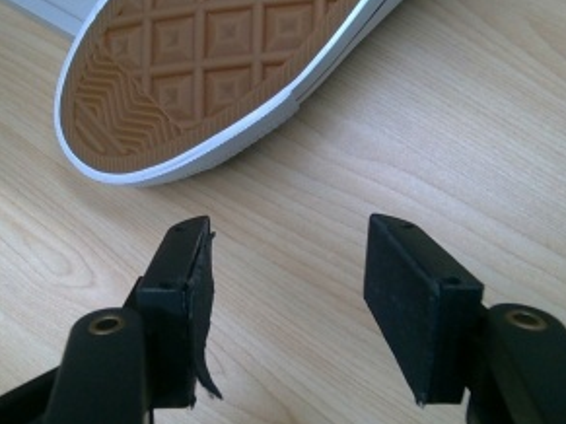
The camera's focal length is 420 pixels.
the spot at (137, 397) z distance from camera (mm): 53
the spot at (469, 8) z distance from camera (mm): 234
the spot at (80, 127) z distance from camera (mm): 182
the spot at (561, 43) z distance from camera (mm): 230
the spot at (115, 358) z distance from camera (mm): 60
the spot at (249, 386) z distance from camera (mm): 191
